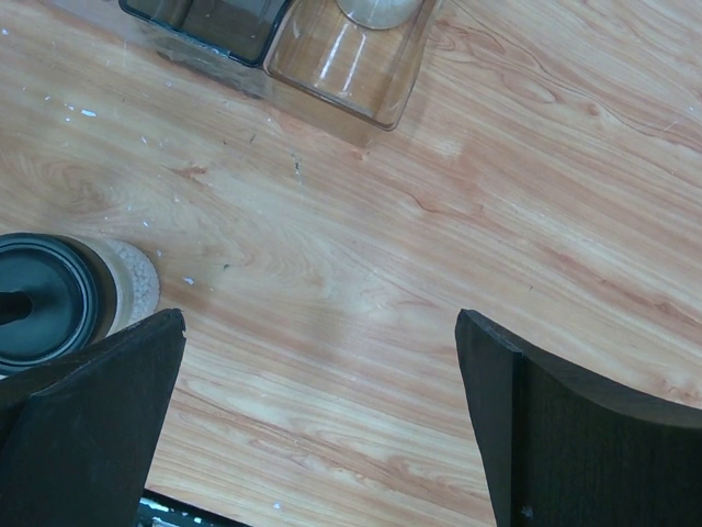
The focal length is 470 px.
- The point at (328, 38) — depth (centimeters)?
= 32.1
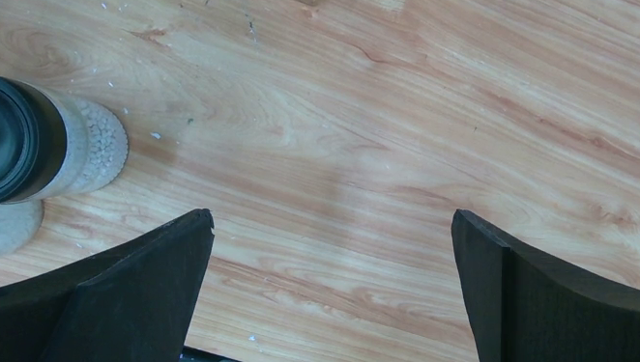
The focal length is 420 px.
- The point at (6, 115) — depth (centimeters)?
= 18.9
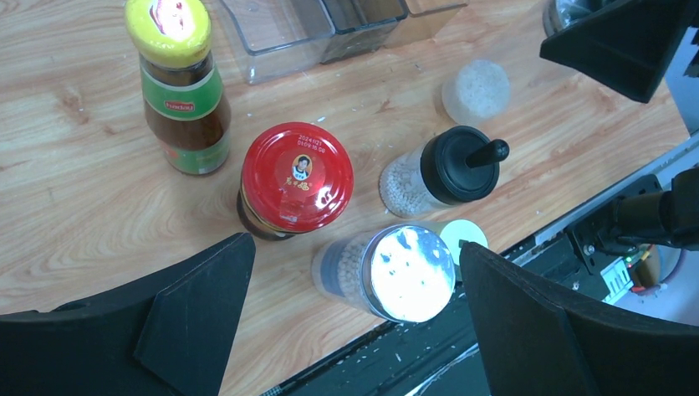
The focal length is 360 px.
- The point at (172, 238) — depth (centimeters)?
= 30.7
